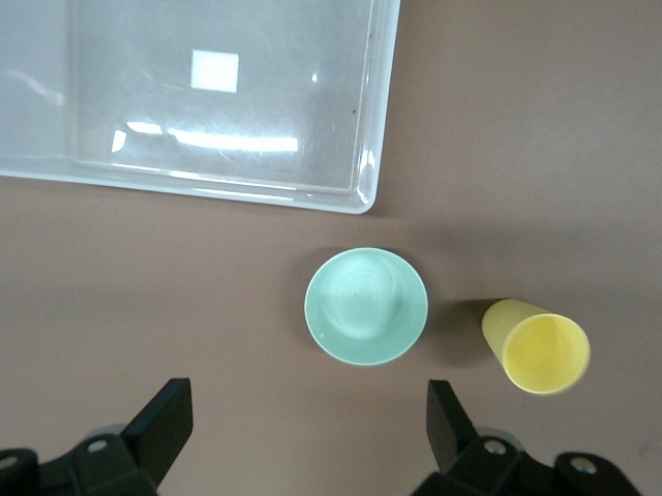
Question: What would you say the width of the bowl is (millimeters)?
Answer: roughly 125 millimeters

Question: What's the straight distance from the cup at (538, 346) over to the bowl at (366, 307) (millimeters)?
Answer: roughly 178 millimeters

